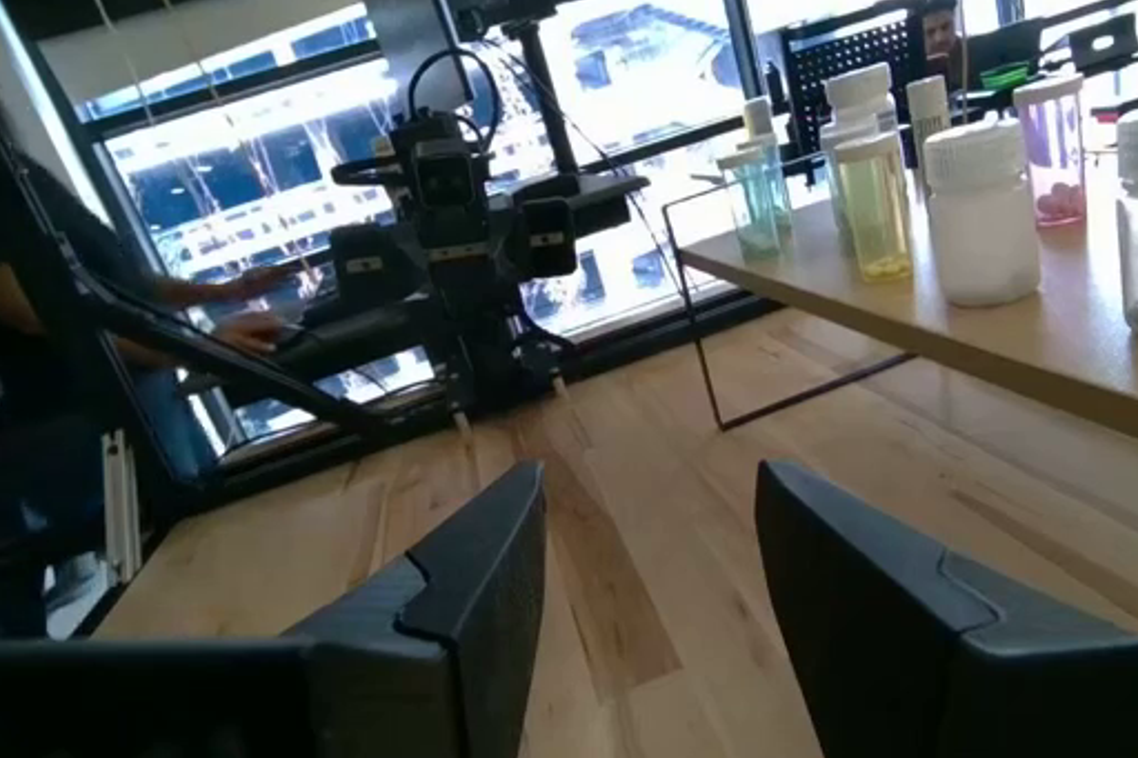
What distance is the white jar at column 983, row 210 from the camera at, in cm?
The white jar at column 983, row 210 sits about 25.0 cm away.
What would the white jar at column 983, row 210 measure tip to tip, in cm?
6.4 cm, roughly.
